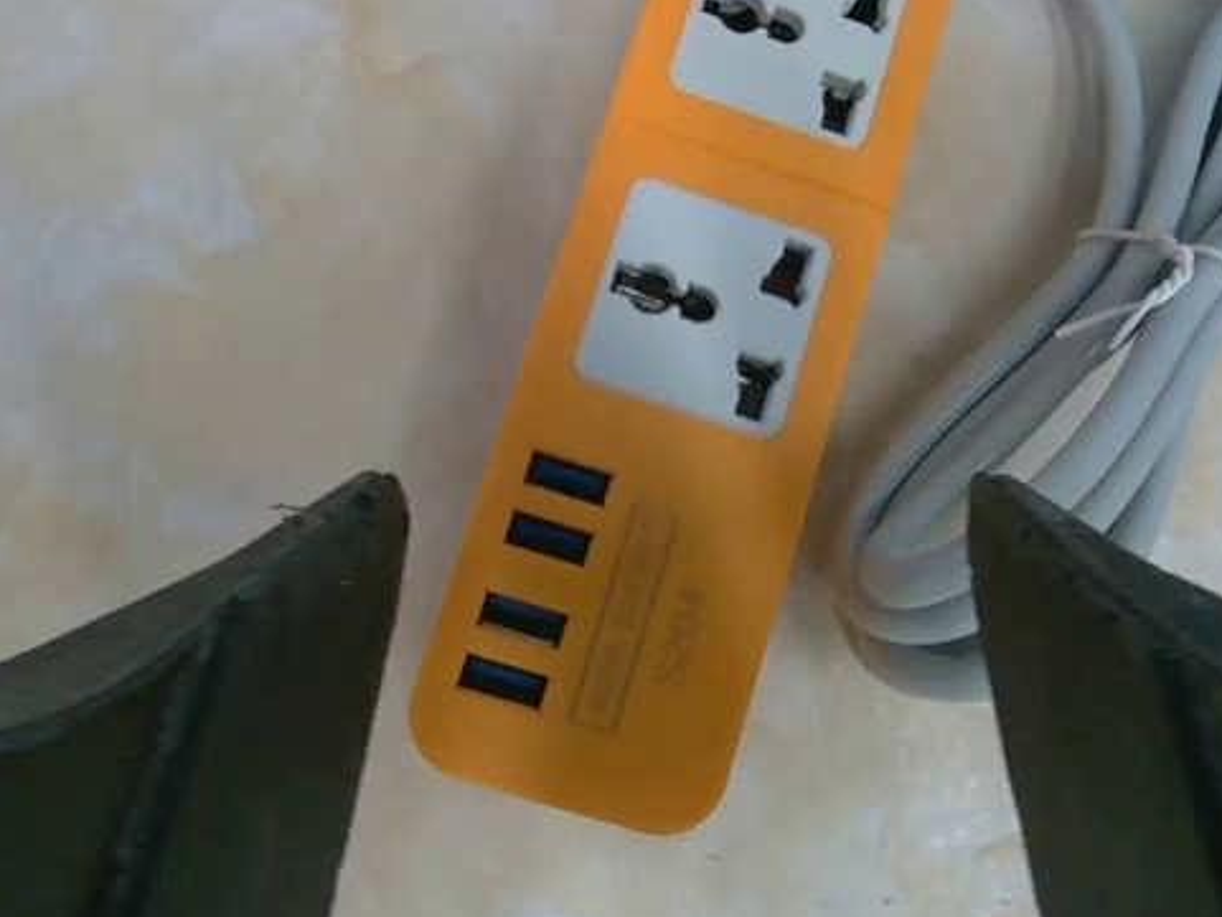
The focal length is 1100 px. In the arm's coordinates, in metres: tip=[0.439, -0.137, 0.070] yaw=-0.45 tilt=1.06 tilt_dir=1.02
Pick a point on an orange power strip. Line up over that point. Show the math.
Orange power strip: pixel (608, 613)
Spot straight below the gripper: (660, 510)
Error right in the image ≈ -0.007 m
Error up in the image ≈ -0.015 m
Image right, in the arm's axes = (cos(yaw), sin(yaw)) = (cos(-0.45), sin(-0.45)) = (0.900, -0.435)
Image up, in the arm's axes = (-sin(yaw), cos(yaw)) = (0.435, 0.900)
Move = error right · image right + error up · image up = -0.007 · (0.900, -0.435) + (-0.015) · (0.435, 0.900) = (-0.013, -0.010) m
Target = tip + move = (0.439, -0.137) + (-0.013, -0.010) = (0.426, -0.147) m
Distance to move = √((-0.013)² + (-0.010)²) = 0.016 m
Lined up before moving (within 0.02 m)? 0.016 < 0.02, so yes
